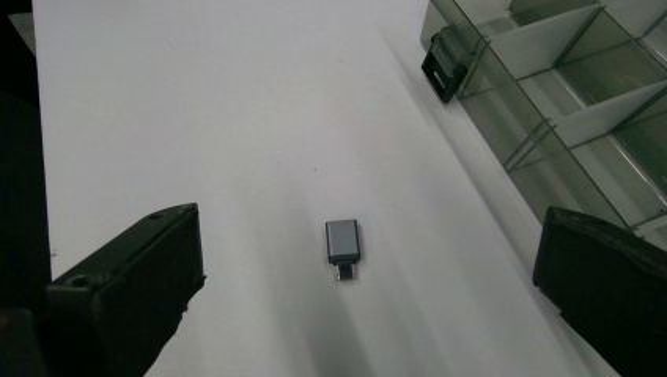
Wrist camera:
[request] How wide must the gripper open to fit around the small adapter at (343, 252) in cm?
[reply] Around 1.4 cm, I'd say.
